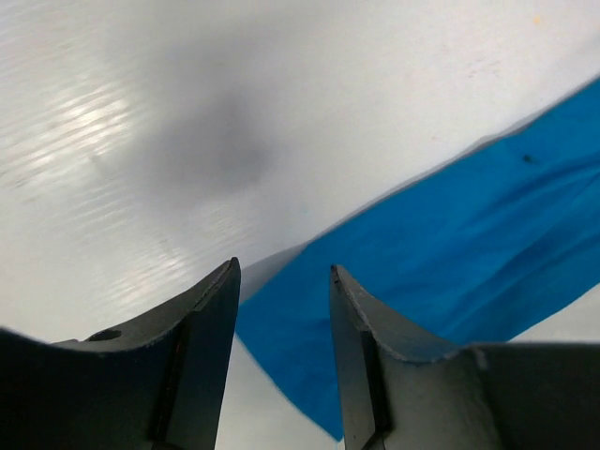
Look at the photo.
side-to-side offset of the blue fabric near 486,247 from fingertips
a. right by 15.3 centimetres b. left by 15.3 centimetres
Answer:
a
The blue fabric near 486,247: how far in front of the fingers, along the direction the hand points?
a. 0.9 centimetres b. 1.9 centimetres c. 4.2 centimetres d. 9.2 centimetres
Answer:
d
